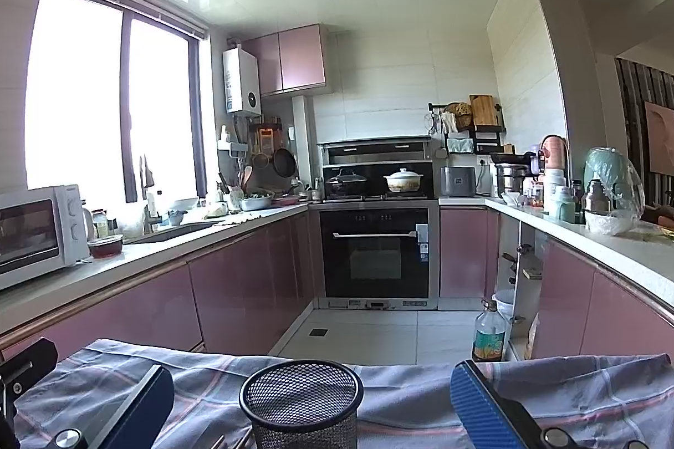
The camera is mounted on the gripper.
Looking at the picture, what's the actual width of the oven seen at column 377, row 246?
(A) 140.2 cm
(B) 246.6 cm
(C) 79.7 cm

C

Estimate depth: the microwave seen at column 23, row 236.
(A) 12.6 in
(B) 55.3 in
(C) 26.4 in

C

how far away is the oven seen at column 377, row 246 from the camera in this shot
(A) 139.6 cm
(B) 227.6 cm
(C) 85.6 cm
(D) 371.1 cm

B

